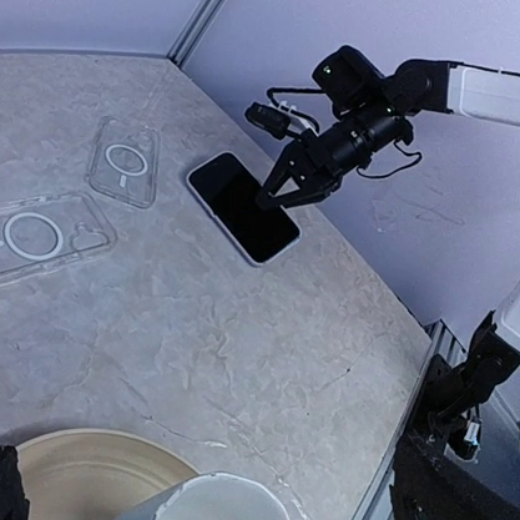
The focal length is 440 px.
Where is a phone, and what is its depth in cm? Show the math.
Pixel: (221, 183)
Edges: (205, 162), (279, 251)
Span in pixels = √((279 − 205)² + (251 − 162)²) = 116 px
Real span ≈ 15.2 cm
Depth = focal length × real span ÷ span in pixels = 440 × 15.2 ÷ 116 = 57.7 cm
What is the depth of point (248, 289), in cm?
48.3
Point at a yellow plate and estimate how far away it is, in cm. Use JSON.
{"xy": [85, 476], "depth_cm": 25.9}
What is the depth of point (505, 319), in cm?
42.9
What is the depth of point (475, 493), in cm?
6.3
